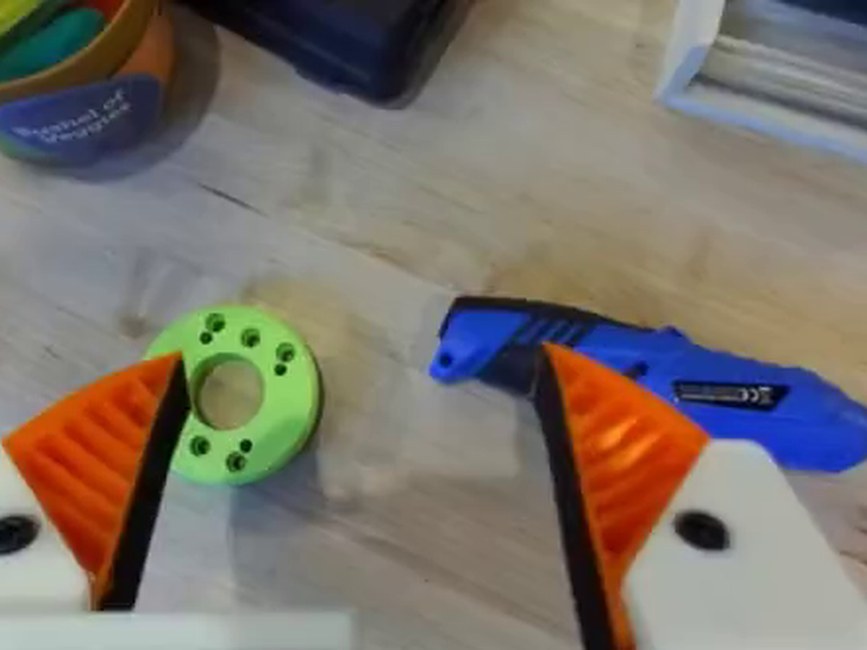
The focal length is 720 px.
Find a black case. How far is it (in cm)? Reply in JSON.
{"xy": [363, 46], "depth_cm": 34.8}
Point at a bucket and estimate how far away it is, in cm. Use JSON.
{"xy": [61, 116], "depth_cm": 32.8}
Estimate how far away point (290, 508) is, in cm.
35.3
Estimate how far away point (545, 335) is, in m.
0.332
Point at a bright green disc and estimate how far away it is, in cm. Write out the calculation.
Location: (228, 333)
Endpoints: (220, 307), (259, 479)
Size in pixels = √((259 − 220)² + (479 − 307)²) = 176 px
Actual size ≈ 8.7 cm
Depth = focal length × actual size / size in pixels = 720 × 8.7 / 176 = 35.6 cm
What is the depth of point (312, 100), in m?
0.400
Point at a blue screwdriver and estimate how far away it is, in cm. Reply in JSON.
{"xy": [772, 404], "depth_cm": 31.3}
